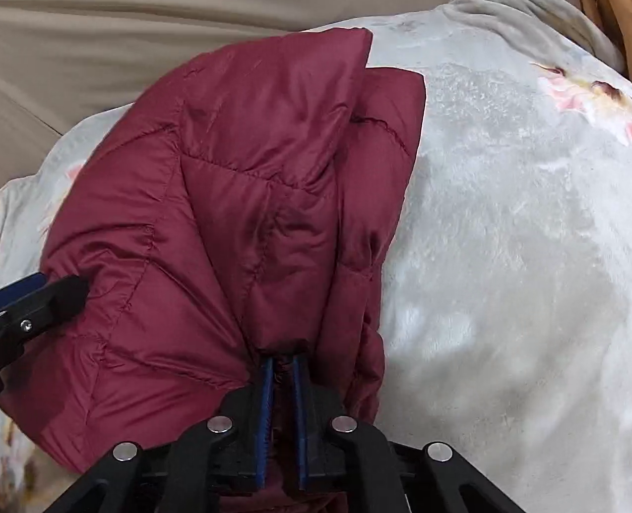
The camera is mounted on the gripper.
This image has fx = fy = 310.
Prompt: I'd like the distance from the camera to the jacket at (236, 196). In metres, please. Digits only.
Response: 0.113

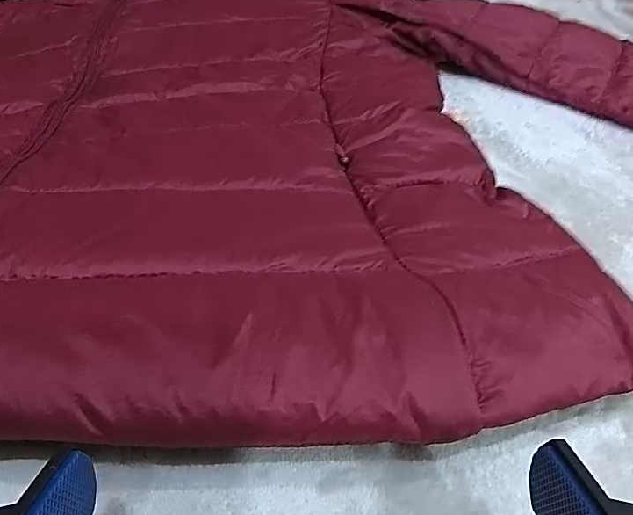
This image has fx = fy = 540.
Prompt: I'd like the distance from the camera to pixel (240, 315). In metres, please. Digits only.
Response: 0.156

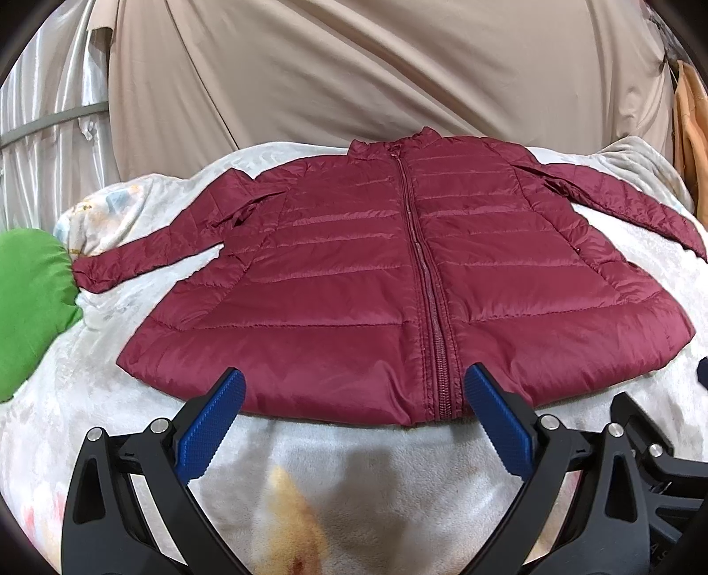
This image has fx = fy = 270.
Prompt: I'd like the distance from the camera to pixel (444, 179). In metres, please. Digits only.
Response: 0.390

